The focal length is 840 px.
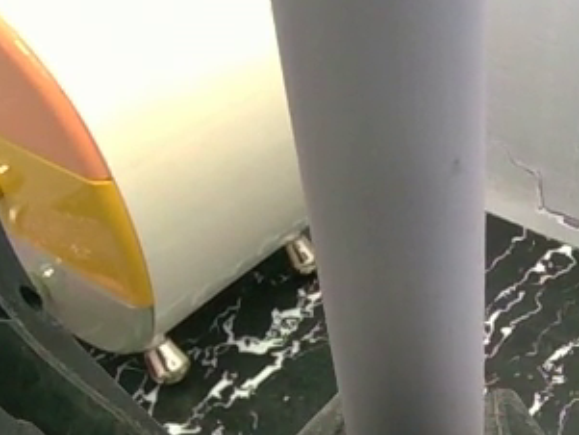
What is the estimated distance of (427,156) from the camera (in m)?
0.080

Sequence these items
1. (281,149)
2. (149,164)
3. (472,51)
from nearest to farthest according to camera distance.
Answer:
(472,51) < (149,164) < (281,149)

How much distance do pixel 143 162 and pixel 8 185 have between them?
0.104m

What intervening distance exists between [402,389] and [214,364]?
47.2cm

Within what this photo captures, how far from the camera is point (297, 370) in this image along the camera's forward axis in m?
0.542

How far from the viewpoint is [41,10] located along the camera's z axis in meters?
0.422

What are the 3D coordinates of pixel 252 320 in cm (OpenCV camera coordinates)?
(-2.3, 7.1, 58.6)

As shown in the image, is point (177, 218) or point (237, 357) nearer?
point (177, 218)

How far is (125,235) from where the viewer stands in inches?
17.29

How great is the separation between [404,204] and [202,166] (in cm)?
37.9

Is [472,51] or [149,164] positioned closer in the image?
[472,51]

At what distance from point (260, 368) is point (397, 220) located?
47.5 cm

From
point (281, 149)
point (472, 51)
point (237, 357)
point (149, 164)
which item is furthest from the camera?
point (237, 357)

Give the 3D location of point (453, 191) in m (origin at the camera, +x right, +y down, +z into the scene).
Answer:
(0.016, -0.003, 0.083)

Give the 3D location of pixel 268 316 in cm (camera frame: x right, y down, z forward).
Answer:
(-1.3, 6.8, 58.6)

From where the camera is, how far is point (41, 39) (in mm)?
413

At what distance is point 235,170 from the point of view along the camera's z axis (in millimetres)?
476

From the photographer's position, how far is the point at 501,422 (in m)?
0.116

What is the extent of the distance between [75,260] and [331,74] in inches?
17.15

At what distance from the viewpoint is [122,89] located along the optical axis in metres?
0.423

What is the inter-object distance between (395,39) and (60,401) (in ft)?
0.375

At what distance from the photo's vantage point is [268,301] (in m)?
0.598
